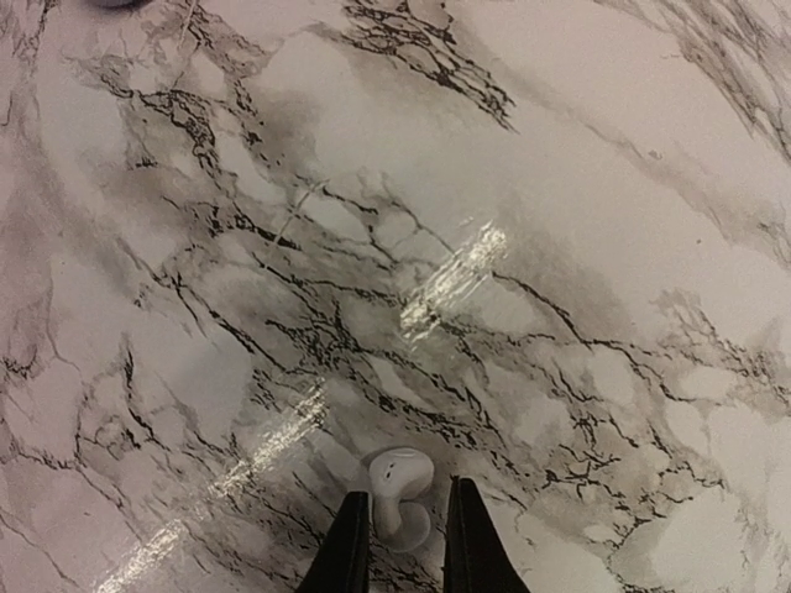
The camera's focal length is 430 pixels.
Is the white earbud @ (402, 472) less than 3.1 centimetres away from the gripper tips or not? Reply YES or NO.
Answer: YES
